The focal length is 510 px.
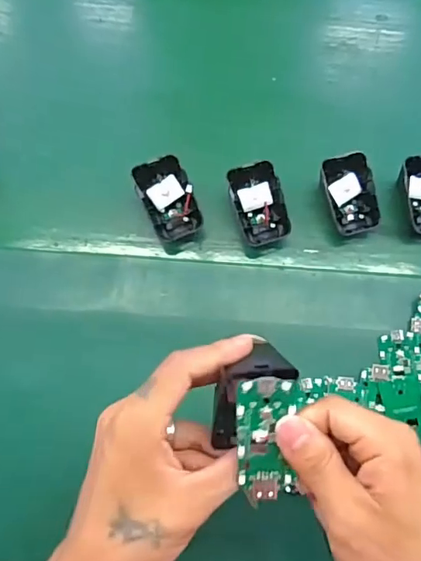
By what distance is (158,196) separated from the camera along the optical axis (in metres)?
0.453

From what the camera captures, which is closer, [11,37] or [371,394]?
[371,394]

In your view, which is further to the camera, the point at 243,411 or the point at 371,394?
the point at 371,394

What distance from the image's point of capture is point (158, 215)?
1.495ft

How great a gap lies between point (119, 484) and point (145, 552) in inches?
1.37

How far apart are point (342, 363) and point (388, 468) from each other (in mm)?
177

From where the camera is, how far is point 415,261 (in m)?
0.451

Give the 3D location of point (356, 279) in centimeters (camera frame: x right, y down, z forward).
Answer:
(12.9, -0.1, 43.8)

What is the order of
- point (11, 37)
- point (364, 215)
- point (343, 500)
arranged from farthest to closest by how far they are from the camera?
point (11, 37) → point (364, 215) → point (343, 500)

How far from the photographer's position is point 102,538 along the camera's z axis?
0.251 meters

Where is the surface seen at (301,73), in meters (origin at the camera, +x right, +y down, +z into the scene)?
(0.122, -0.276, 0.667)

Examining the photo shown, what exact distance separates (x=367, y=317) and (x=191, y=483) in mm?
230

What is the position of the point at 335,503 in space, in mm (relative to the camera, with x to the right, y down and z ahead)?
(63, 111, 249)

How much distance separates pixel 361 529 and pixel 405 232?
0.299m

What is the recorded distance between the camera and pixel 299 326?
428 millimetres

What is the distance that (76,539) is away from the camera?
261 millimetres

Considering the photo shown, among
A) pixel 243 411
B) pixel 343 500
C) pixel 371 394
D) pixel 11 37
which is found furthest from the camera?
pixel 11 37

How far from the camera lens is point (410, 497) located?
242mm

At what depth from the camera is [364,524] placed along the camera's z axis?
0.241 meters

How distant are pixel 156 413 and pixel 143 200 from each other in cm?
23.2

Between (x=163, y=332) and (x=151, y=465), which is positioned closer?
(x=151, y=465)

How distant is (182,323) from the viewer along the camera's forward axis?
430 mm

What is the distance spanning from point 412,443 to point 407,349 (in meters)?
0.171
